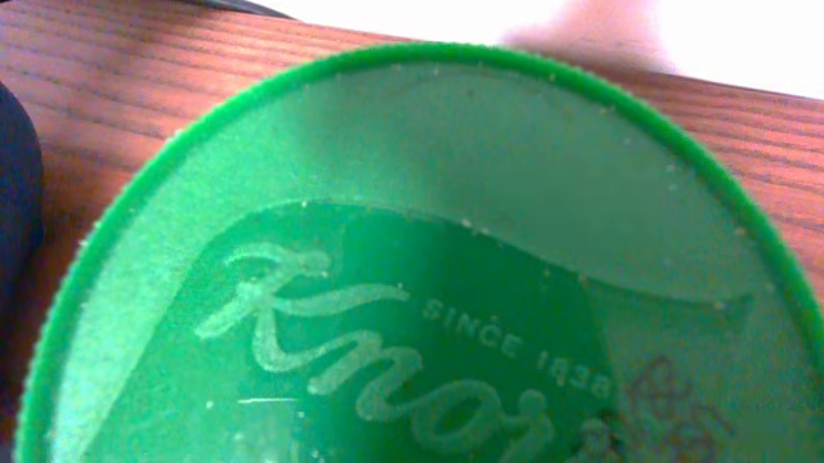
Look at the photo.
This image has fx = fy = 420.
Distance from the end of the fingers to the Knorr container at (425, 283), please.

About 65 millimeters straight-line.

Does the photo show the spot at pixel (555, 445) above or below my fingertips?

The spot at pixel (555, 445) appears below the fingertips in the photo.

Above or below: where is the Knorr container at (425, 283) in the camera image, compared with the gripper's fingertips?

In the camera image, the Knorr container at (425, 283) is above the gripper's fingertips.

